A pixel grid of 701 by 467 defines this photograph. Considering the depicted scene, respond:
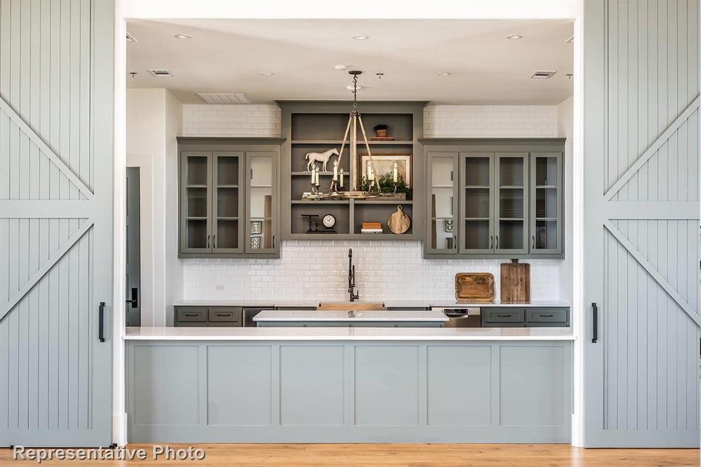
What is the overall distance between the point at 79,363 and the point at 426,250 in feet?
12.6

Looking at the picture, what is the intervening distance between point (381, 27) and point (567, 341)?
96.5 inches

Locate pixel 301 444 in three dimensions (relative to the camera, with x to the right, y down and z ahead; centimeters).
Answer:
(-32, 139, 464)

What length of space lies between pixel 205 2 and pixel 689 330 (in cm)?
379

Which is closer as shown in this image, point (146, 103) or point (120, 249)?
point (120, 249)

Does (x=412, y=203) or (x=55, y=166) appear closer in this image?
(x=55, y=166)

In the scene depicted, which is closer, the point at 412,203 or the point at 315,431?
the point at 315,431

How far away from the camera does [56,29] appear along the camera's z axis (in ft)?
14.8

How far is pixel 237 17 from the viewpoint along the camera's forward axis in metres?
4.59

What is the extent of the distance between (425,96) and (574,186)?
9.18 ft

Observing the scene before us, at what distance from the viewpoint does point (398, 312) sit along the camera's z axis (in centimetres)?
605

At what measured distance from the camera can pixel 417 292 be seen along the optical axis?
7.59 meters

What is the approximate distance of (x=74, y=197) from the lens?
4.52 m

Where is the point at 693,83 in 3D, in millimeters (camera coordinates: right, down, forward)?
(2218, -967, 4547)

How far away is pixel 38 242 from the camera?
4504 mm

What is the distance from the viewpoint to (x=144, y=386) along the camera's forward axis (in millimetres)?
4660

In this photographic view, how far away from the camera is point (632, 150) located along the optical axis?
4.57 m

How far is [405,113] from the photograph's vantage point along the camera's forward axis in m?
7.36

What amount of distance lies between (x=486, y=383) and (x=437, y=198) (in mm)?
2994

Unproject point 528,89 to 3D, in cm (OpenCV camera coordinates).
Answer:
(170, -138, 674)

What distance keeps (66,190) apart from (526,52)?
348cm
